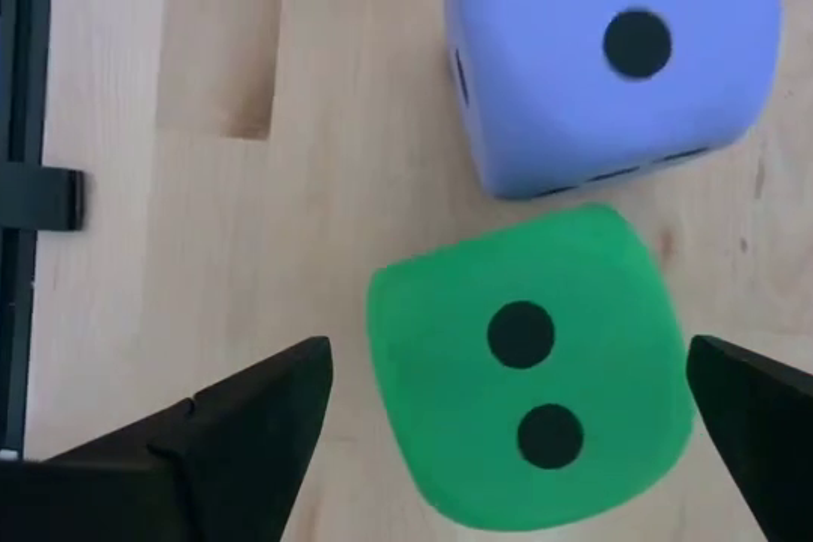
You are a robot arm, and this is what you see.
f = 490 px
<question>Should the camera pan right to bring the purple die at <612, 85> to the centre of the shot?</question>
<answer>yes</answer>
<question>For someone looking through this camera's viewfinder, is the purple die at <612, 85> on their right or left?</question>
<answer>right</answer>
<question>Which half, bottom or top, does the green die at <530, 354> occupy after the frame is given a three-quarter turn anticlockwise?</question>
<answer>bottom</answer>
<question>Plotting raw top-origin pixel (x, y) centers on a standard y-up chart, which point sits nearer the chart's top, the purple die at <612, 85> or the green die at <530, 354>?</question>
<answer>the green die</answer>
